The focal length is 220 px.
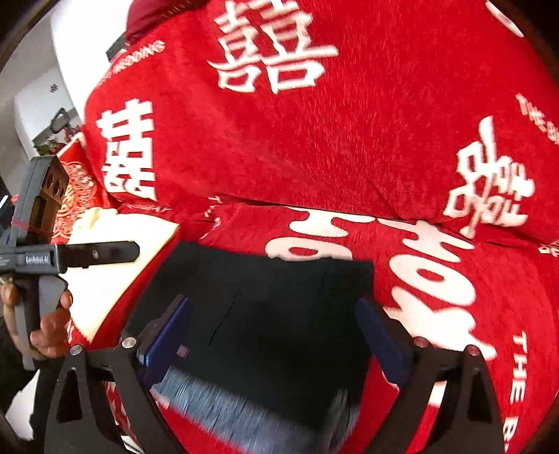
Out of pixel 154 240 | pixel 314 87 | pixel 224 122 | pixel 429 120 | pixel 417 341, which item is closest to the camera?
pixel 417 341

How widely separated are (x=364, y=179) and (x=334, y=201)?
0.07 m

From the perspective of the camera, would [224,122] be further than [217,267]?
Yes

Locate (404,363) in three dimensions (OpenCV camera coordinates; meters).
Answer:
(0.050, 0.048, 0.061)

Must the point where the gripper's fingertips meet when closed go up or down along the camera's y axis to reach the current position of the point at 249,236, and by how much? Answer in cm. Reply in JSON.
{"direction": "up", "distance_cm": 3.8}

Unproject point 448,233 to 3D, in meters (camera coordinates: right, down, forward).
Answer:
(0.309, -0.007, 0.294)

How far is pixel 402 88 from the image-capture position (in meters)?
0.21

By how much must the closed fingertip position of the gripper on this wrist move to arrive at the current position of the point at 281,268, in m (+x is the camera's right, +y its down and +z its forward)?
(0.006, -0.001, 0.116)

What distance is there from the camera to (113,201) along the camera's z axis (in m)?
0.66

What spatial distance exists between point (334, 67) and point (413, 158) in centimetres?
18.5

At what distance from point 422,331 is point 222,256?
274 mm

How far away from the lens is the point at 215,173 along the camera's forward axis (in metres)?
0.43

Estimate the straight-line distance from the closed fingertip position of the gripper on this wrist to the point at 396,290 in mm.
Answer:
197

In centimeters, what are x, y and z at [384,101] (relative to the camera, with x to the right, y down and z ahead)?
(15.8, -19.6, 23.6)

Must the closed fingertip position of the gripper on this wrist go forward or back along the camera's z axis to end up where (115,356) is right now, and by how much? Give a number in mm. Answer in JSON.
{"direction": "back", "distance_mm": 71}

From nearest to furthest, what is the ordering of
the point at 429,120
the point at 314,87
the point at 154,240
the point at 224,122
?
the point at 429,120, the point at 314,87, the point at 224,122, the point at 154,240

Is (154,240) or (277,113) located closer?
(277,113)

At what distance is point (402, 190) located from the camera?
28.8 cm

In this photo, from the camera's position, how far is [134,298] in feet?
1.14

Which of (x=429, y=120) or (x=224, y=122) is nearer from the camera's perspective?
(x=429, y=120)

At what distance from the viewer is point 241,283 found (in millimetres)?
246

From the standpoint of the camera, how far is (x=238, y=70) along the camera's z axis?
32.0 centimetres

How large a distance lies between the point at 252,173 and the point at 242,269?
0.673 ft

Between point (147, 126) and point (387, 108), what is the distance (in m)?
0.56

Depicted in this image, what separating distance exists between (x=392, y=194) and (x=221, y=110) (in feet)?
1.11

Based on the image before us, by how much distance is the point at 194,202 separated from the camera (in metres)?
0.50

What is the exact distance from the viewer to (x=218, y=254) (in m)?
0.29
